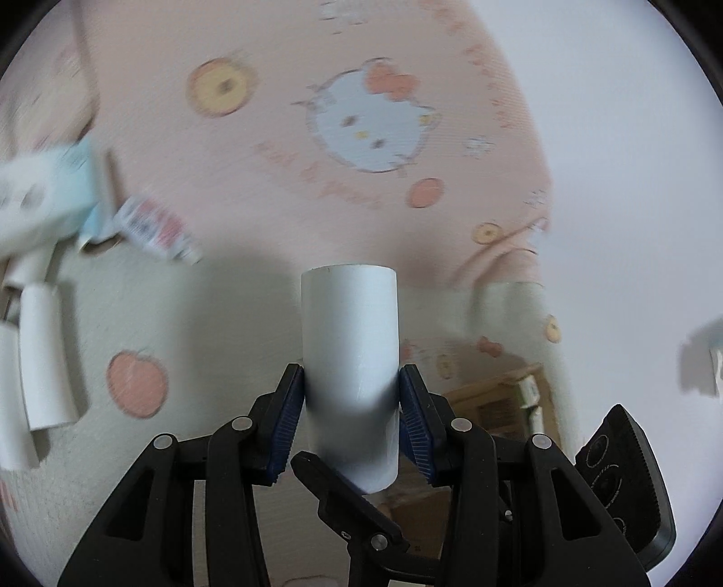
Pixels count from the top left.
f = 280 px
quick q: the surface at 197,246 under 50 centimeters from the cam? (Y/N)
Y
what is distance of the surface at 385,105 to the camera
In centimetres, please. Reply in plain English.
The camera is 28.7 centimeters from the surface at 385,105.
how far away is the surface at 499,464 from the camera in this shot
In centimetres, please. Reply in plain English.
6.2 centimeters, roughly.
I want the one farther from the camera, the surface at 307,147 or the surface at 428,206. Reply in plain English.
The surface at 428,206 is further.
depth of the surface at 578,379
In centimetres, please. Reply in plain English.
Depth: 41.4 centimeters.
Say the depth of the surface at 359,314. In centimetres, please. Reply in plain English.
That's 10.5 centimeters.
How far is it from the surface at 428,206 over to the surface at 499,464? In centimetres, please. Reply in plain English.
I get 45.6 centimeters.
